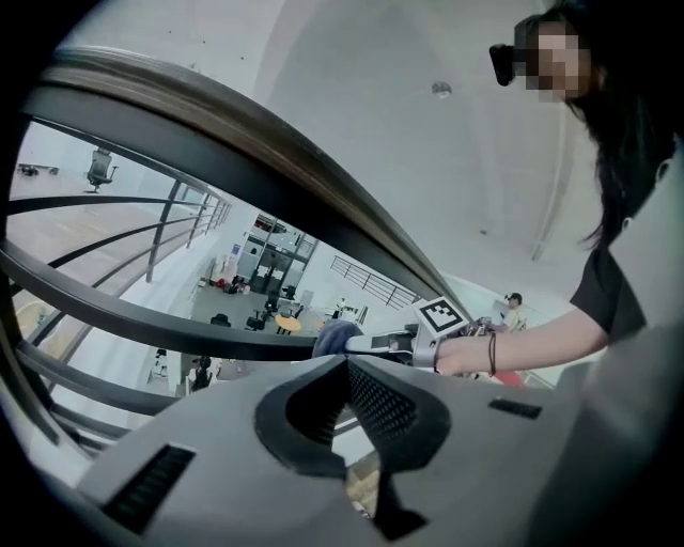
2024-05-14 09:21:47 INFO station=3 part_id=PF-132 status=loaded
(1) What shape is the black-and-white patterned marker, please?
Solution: Square
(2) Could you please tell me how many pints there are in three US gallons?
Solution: There are 24 US pints in three US gallons.
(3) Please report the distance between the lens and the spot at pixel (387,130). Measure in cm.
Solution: 272 cm or so.
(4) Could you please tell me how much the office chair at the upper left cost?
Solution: Sorry, the photo can't show that.
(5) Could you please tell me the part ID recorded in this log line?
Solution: PF-132
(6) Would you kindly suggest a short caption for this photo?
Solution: Working by a railing above an office
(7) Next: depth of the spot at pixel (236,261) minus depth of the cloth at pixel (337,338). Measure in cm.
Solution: The spot at pixel (236,261) is farther by 718 cm.
